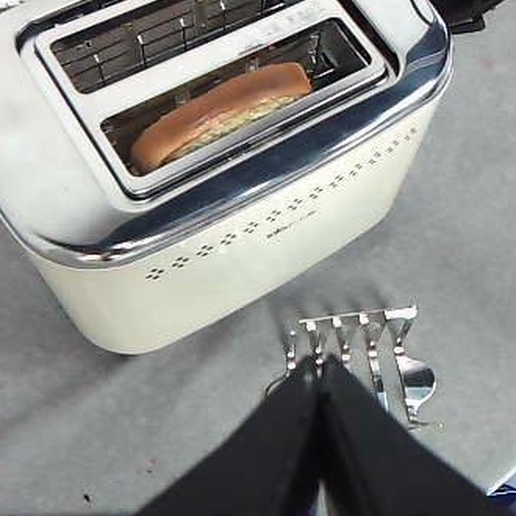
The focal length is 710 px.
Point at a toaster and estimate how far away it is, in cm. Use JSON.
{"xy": [149, 255], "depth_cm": 32.3}
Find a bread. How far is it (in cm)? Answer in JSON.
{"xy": [250, 96], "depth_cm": 34.8}
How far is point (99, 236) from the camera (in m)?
0.313
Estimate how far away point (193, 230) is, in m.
0.327
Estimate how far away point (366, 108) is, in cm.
35.9
